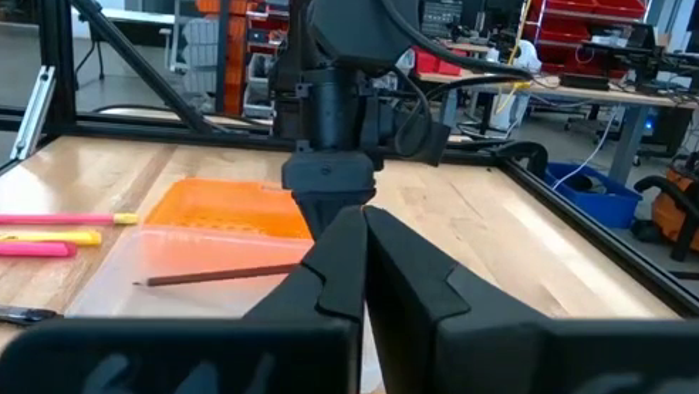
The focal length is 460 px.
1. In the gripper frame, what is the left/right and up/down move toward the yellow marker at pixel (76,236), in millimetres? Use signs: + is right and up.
[-239, -180]
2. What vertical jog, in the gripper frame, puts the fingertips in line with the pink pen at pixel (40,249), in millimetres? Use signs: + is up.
-178
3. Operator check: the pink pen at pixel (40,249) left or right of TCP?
left
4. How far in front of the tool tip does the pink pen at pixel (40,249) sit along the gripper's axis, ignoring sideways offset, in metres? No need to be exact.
0.26
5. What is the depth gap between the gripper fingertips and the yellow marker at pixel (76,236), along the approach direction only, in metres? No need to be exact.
0.28
